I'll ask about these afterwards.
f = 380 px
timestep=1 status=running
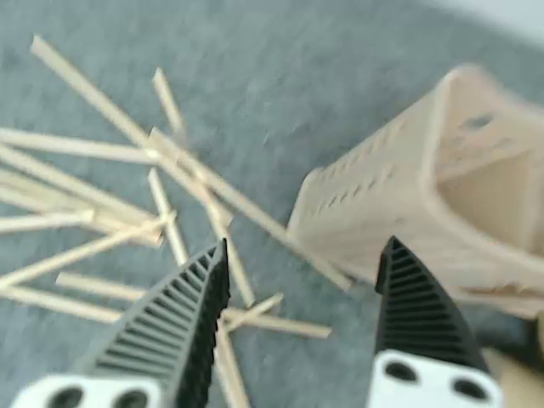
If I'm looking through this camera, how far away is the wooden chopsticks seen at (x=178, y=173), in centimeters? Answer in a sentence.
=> Looking through the camera, the wooden chopsticks seen at (x=178, y=173) is about 31.9 centimetres away.
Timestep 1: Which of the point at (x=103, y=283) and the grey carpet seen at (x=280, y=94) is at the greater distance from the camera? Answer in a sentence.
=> Comparing the point at (x=103, y=283) with the grey carpet seen at (x=280, y=94), the object at greater depth is the grey carpet seen at (x=280, y=94).
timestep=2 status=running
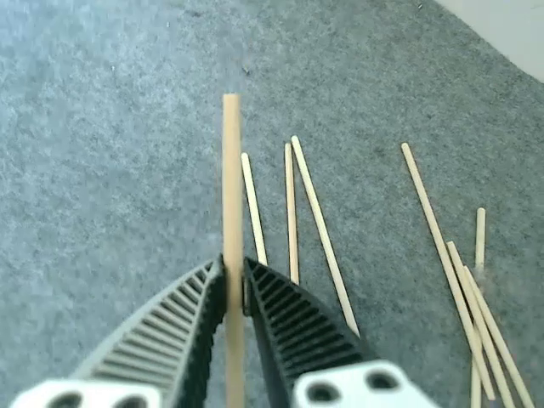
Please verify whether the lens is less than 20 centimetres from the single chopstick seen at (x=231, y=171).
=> Yes.
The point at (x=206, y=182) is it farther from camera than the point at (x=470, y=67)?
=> No.
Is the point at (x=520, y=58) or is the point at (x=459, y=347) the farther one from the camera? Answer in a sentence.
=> Ranking the point at (x=520, y=58) and the point at (x=459, y=347) by depth, the farther comes out as the point at (x=520, y=58).
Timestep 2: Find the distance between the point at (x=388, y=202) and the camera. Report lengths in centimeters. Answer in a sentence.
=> Relative to the camera, the point at (x=388, y=202) sits at a depth of 31.6 centimetres.
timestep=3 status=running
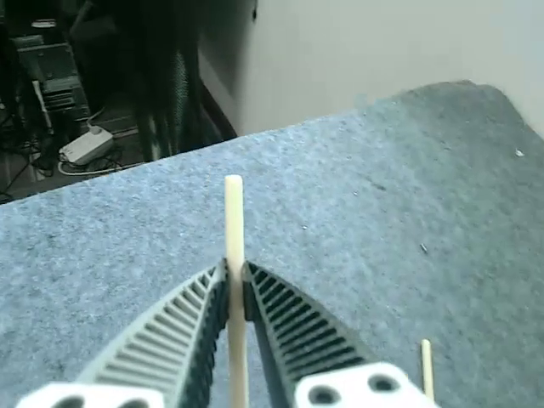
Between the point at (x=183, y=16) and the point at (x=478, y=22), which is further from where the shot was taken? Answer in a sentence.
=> For the point at (x=478, y=22) versus the point at (x=183, y=16), the deeper object is the point at (x=183, y=16).
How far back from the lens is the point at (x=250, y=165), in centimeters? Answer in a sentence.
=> The point at (x=250, y=165) sits 37.9 centimetres from the camera.
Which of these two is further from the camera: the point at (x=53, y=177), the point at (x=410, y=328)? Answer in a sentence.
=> In terms of distance to the camera, between the point at (x=53, y=177) and the point at (x=410, y=328) the larger belongs to the point at (x=53, y=177).
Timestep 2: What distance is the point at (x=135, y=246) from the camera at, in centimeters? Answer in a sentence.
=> The point at (x=135, y=246) sits 26.8 centimetres from the camera.
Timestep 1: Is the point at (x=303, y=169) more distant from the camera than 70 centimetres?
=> No.
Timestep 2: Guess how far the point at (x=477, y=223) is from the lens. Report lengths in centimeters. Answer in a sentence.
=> The depth of the point at (x=477, y=223) is 31.6 centimetres.
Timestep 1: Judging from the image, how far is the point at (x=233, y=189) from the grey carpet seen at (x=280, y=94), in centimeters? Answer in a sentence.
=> The point at (x=233, y=189) and the grey carpet seen at (x=280, y=94) sit about 11.0 centimetres from each other.
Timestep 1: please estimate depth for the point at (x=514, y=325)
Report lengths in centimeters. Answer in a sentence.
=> From where the picture was taken, the point at (x=514, y=325) is about 35.5 centimetres away.
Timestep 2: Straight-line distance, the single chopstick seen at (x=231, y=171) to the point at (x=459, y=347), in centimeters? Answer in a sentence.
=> The distance separating the single chopstick seen at (x=231, y=171) and the point at (x=459, y=347) is roughly 23.2 centimetres.
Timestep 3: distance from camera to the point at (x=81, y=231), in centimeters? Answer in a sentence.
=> The z-distance from the camera to the point at (x=81, y=231) is 31.8 centimetres.
